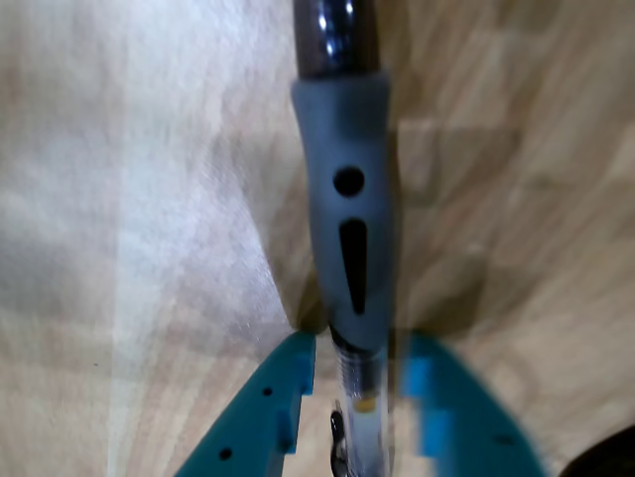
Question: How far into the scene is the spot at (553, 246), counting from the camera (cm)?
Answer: Around 10.7 centimeters.

